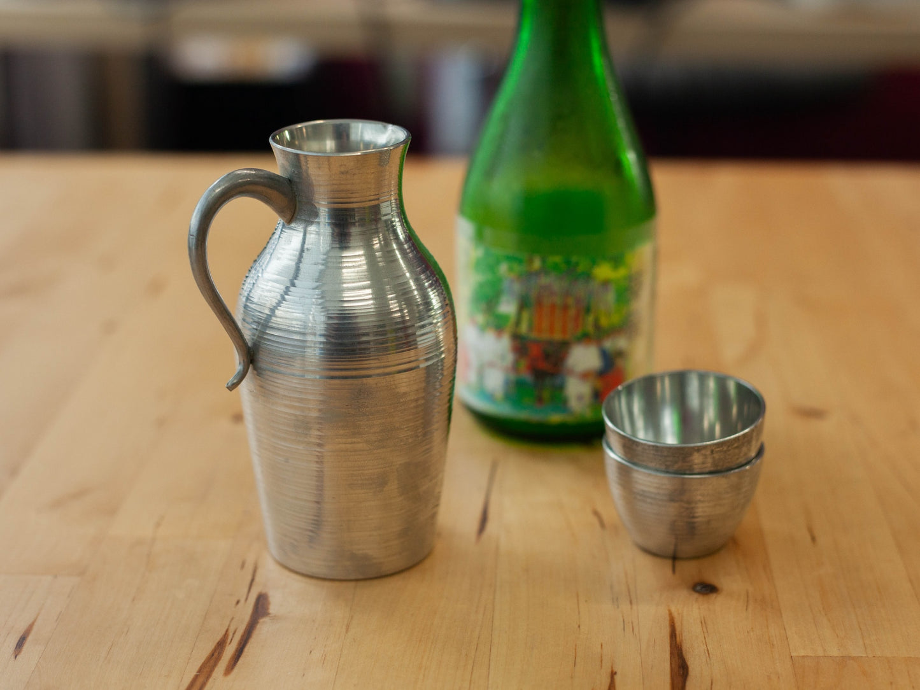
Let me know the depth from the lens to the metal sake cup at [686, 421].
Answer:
Approx. 58.7 centimetres
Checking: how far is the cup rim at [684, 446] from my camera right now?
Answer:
Approx. 51.5 centimetres
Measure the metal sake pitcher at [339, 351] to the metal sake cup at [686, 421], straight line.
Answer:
Approx. 15.7 centimetres
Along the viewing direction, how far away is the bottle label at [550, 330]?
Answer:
Approx. 59.5 centimetres
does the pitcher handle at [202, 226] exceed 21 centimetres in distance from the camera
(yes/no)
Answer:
Yes
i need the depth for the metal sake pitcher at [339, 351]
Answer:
Approx. 49.2 centimetres
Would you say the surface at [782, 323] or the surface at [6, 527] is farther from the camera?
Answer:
The surface at [782, 323]
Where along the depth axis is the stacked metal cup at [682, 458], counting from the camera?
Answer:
Approx. 51.7 centimetres
